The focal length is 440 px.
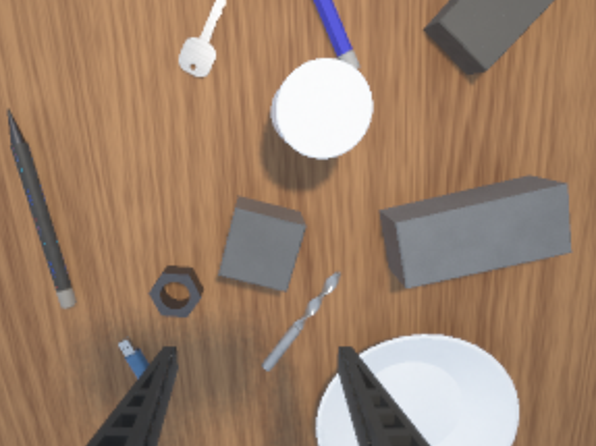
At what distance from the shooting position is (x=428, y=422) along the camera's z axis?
356 mm

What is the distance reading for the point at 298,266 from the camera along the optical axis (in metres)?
0.319

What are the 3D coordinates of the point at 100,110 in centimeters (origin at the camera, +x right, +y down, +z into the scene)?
(-13.2, -7.3, 28.1)

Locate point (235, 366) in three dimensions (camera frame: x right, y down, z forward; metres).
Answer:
(-0.050, 0.112, 0.334)

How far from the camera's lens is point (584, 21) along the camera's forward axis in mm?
299

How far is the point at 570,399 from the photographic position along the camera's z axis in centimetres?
36.6

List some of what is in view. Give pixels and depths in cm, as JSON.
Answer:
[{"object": "block", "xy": [262, 243], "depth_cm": 26.7}, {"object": "marker", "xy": [40, 214], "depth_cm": 28.2}, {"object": "plug", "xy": [133, 355], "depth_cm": 31.1}, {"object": "cylinder", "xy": [322, 108], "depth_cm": 21.1}, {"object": "nut", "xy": [177, 303], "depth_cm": 30.9}, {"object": "key", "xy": [202, 46], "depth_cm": 27.6}]

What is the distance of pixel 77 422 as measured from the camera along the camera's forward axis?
0.333m

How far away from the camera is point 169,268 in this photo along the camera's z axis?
0.303m

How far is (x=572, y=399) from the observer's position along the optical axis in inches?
14.41

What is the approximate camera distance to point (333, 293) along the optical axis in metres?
0.327
